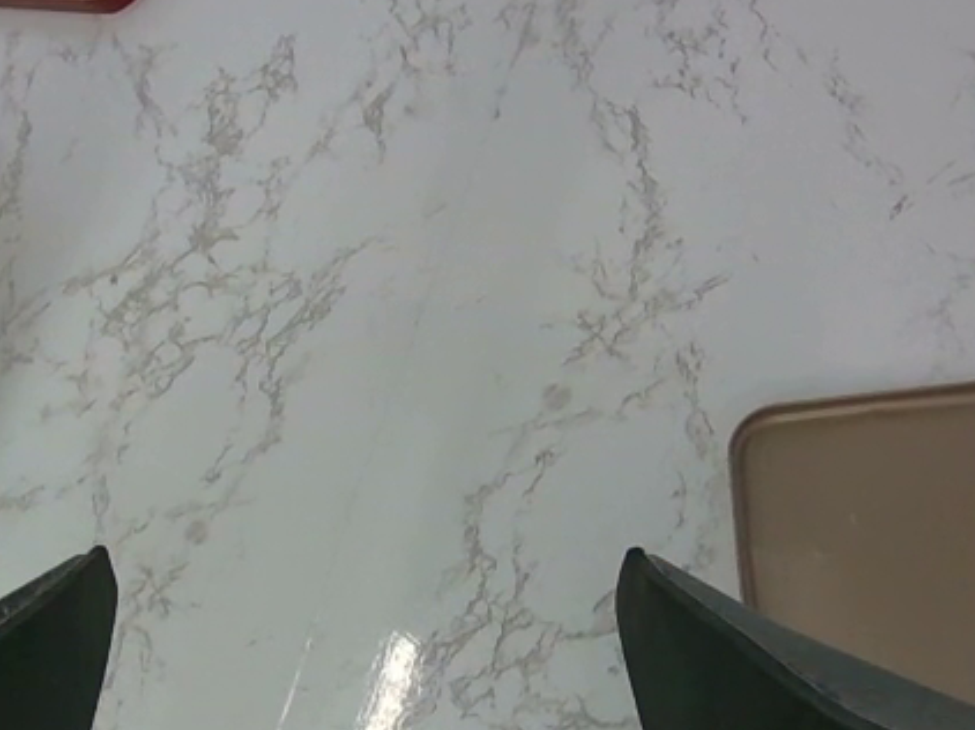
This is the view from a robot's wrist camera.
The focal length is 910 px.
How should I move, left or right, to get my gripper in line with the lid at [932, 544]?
The answer is right.
